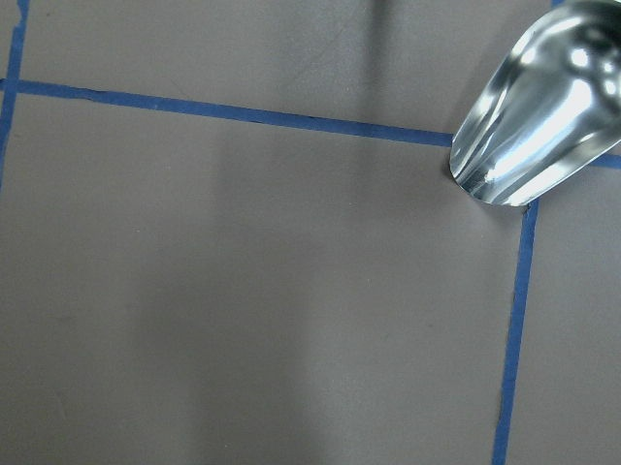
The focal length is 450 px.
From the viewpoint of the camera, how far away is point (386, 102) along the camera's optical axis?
33.6 centimetres

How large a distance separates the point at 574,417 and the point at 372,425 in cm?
15.0

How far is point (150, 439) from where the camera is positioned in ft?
1.113

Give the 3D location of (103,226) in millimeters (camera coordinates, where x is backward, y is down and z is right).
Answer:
(-341, -4, -158)

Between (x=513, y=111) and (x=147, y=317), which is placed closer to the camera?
(x=513, y=111)

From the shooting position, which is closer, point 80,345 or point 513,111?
point 513,111

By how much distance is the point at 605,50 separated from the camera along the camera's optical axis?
305mm

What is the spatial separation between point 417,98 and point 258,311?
200 millimetres

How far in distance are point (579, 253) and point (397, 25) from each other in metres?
0.218

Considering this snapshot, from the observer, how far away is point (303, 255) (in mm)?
337

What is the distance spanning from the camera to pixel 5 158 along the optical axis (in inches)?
13.56

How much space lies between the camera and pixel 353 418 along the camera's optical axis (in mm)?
336

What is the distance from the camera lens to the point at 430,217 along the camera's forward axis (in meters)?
0.335

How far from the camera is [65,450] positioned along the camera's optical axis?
341mm

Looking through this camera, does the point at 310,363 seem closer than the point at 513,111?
No

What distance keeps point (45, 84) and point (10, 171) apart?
72 millimetres

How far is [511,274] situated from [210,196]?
0.233 meters

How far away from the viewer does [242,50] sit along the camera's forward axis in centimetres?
34.0

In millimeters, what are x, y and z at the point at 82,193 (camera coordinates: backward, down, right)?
(-342, -29, -174)

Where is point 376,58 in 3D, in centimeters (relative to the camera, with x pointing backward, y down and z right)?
(-33.7, -13.0, 4.9)

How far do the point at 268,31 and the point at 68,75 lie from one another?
15.7cm
